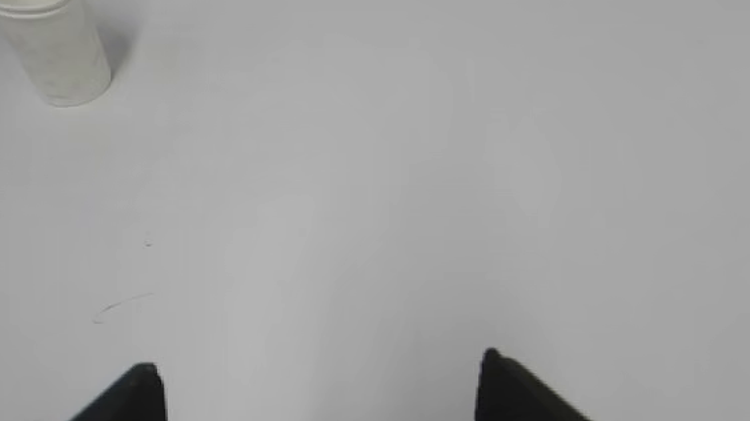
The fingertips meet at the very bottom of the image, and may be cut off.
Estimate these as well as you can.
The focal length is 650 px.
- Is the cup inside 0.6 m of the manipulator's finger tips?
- yes
